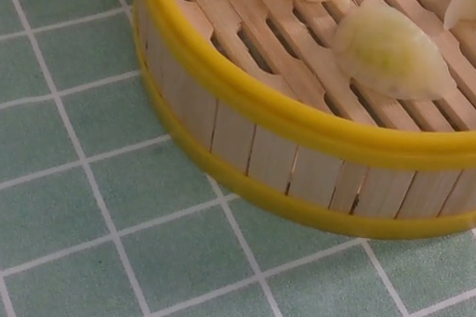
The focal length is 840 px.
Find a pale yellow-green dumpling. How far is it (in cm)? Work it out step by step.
Pixel: (386, 52)
Edges: (340, 21), (447, 92)
Size in pixels = sqrt((447 - 340)^2 + (92 - 21)^2) = 128 px
Real size: about 5.5 cm
Depth = focal length * real size / size in pixels = 840 * 5.5 / 128 = 36.1 cm
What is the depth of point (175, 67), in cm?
33.7
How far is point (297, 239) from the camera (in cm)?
35.4
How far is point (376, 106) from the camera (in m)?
0.357
